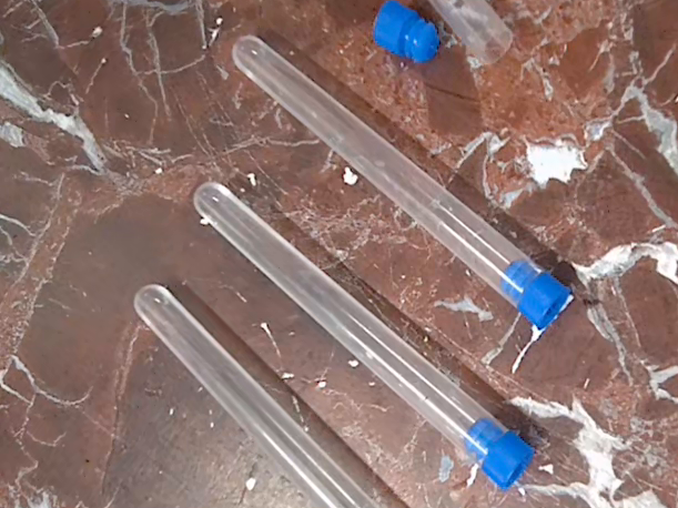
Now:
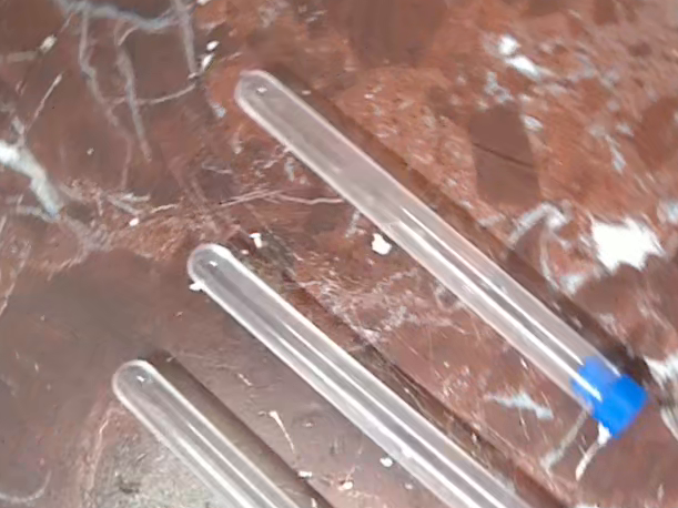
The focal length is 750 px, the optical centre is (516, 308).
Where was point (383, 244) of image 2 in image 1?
[351, 176]
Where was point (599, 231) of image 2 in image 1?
[533, 152]
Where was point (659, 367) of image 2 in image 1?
[585, 270]
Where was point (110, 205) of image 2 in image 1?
[141, 158]
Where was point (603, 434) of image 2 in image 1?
[534, 332]
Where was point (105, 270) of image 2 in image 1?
[136, 211]
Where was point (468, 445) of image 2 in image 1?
[420, 346]
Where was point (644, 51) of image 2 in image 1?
out of view
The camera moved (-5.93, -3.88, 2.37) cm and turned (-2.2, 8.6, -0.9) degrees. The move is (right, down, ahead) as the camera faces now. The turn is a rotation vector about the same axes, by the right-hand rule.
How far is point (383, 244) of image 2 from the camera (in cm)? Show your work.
In image 1: (351, 176)
Lens distortion: small, but non-square pixels can throw off triangulation
Estimated depth: about 24.4 cm
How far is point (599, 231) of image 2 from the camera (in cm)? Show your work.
In image 1: (533, 152)
Lens distortion: small, but non-square pixels can throw off triangulation
Estimated depth: about 23.7 cm
